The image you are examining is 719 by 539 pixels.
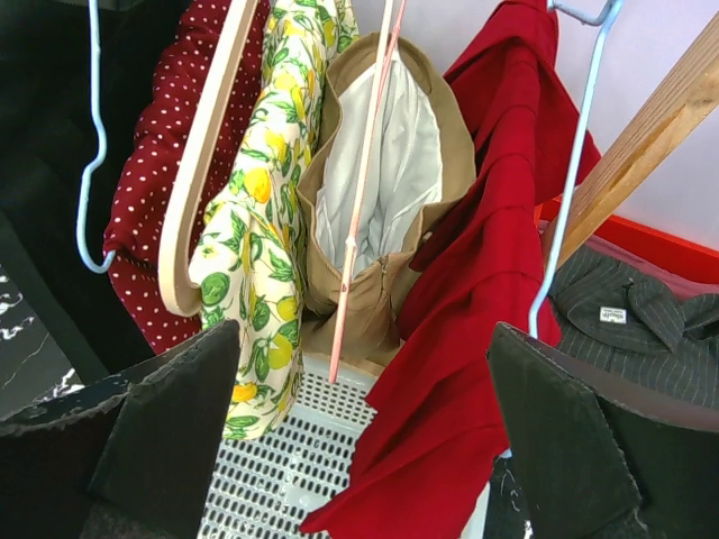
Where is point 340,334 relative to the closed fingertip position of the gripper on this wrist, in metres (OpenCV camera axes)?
(-0.011, 0.013, 0.093)

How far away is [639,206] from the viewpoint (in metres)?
0.658

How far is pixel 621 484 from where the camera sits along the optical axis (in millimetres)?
71

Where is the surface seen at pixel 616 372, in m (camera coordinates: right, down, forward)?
(0.336, 0.131, 0.581)

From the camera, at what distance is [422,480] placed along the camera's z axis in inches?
10.02

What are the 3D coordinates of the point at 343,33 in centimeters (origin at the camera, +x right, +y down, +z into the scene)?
(-2.2, -25.1, 45.5)

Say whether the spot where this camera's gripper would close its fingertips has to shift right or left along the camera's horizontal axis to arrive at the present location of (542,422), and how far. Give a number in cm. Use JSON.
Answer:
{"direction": "right", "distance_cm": 4.4}

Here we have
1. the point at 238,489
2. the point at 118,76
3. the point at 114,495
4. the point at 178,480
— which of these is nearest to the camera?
the point at 114,495

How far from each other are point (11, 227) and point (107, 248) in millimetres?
78

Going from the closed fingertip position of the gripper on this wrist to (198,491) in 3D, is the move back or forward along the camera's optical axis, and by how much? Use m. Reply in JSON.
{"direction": "back", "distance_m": 0.036}

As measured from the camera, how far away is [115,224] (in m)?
0.271

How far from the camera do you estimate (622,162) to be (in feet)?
0.906

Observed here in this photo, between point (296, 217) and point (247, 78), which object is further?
point (247, 78)

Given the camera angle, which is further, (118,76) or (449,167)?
(449,167)

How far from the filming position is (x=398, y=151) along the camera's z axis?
0.485 m

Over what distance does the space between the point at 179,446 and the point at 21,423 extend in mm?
42

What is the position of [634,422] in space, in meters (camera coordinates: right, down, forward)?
(0.042, 0.023, 0.068)

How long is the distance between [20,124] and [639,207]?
742mm

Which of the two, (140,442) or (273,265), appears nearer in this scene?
(140,442)

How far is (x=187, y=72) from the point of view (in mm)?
366

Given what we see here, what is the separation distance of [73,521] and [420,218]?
29.0 centimetres

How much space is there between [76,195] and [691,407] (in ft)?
1.207

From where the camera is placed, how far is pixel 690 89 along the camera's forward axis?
222 millimetres

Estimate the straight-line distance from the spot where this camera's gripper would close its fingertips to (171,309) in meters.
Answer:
0.097

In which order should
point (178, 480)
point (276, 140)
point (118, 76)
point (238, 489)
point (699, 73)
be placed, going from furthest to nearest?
point (238, 489), point (118, 76), point (276, 140), point (699, 73), point (178, 480)

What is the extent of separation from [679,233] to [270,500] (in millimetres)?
697

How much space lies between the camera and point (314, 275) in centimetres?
30.9
